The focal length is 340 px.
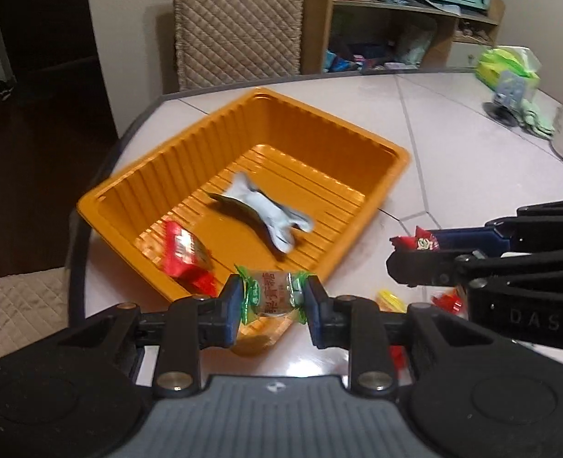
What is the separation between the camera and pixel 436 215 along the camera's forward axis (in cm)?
38.4

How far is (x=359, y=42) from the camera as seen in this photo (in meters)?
1.337

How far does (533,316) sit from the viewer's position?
8.8cm

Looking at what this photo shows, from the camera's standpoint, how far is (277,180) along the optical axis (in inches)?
15.75

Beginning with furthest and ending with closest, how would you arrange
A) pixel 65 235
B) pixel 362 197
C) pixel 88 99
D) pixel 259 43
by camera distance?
pixel 88 99
pixel 65 235
pixel 259 43
pixel 362 197

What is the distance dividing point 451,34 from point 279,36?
0.705m

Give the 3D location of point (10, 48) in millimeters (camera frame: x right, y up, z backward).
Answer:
(-2279, 1450, -1876)

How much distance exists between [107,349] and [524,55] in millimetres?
871

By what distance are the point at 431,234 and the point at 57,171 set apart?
5.758ft

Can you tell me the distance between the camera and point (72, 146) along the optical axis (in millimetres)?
1550

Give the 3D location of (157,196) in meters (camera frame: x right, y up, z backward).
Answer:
(-0.129, 0.033, -0.338)

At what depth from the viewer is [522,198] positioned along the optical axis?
1.370ft

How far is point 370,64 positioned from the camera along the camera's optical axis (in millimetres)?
1208

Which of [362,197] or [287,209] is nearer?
[287,209]

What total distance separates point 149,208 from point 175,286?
0.134 metres

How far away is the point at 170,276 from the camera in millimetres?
251

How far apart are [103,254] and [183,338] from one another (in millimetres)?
289

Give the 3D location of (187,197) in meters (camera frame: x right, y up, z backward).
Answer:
(-0.105, 0.035, -0.373)

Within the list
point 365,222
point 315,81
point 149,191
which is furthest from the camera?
point 315,81

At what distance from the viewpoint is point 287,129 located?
1.355 ft

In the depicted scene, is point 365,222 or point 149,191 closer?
point 365,222

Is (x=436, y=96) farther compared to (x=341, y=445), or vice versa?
(x=436, y=96)

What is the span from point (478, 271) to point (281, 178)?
0.301 metres
